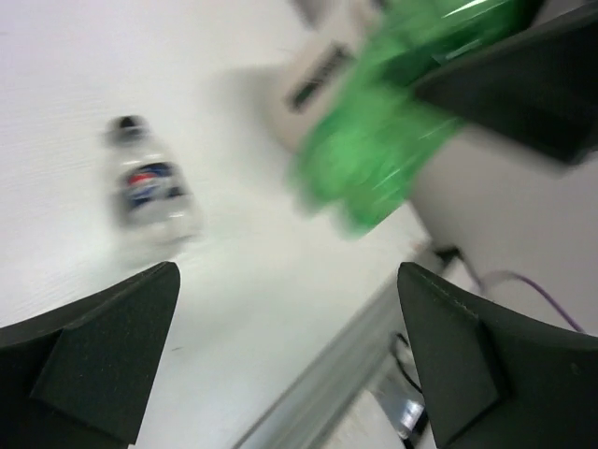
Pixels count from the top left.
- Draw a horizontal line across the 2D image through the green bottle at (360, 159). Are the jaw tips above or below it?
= below
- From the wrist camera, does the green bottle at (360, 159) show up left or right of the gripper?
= right
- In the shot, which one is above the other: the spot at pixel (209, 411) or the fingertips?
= the fingertips
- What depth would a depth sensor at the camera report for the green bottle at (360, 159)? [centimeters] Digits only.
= 18.3
